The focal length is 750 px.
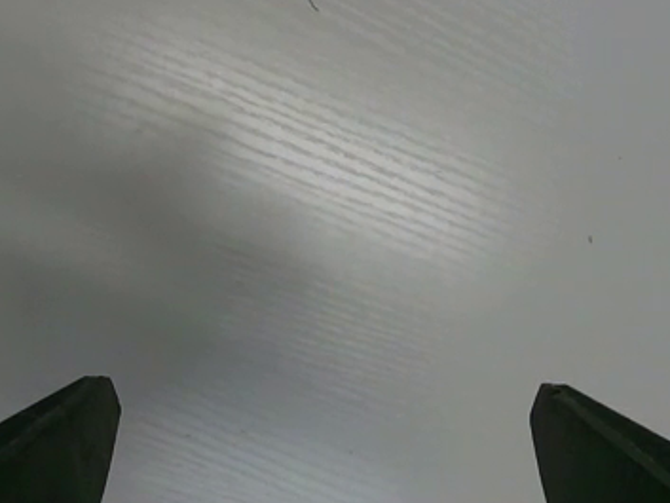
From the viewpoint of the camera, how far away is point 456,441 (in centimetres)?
29.0

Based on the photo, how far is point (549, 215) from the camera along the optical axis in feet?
0.930

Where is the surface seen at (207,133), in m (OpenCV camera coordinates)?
(-0.043, -0.040, 0.255)

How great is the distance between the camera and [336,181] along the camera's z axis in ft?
0.873

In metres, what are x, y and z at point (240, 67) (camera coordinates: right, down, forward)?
(-0.032, -0.062, 0.254)

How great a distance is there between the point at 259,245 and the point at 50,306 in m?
0.074

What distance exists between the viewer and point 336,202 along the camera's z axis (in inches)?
10.51

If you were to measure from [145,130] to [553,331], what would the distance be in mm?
170

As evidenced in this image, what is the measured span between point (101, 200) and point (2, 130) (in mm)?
38

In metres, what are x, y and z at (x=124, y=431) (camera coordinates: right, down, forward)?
(-0.076, 0.065, 0.265)

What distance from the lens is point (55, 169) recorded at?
24.8 cm

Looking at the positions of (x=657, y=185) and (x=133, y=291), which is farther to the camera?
(x=657, y=185)

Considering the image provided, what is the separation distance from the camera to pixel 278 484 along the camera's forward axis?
27.9 cm

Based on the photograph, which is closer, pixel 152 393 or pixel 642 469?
pixel 642 469

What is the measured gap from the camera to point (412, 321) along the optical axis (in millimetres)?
279

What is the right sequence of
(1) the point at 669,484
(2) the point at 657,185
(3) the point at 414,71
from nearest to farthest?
(1) the point at 669,484 < (3) the point at 414,71 < (2) the point at 657,185

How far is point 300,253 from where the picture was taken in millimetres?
267

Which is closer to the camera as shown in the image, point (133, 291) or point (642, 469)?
point (642, 469)

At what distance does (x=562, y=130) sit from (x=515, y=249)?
0.156ft

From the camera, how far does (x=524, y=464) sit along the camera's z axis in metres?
0.297

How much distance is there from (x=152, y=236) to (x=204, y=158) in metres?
0.032

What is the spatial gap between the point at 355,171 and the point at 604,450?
0.172 m

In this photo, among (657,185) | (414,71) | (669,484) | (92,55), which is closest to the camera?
(669,484)
